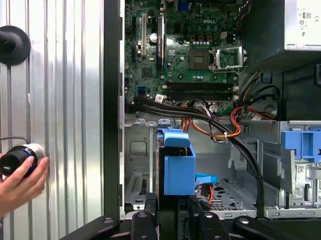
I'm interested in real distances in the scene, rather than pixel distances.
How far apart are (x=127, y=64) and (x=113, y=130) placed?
20.1 cm

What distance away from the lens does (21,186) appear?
376 millimetres

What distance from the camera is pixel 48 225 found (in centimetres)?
43.3

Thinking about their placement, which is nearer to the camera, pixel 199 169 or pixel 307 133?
pixel 307 133

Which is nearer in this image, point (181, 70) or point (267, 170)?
point (267, 170)

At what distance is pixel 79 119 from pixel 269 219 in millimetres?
393

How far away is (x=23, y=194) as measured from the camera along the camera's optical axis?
15.15 inches

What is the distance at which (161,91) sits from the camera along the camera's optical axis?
16.49 inches

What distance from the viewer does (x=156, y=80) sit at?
0.42 meters

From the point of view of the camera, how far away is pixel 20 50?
1.364ft

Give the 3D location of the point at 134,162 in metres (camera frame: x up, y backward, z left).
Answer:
(-0.089, -0.433, 0.058)

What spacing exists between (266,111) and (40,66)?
1.664 feet

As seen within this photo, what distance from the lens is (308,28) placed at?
0.29m

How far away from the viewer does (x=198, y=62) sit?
0.42 metres

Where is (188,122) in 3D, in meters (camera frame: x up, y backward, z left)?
(-0.001, -0.364, -0.051)

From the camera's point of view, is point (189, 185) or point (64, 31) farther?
point (64, 31)

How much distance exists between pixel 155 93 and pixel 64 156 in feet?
0.79
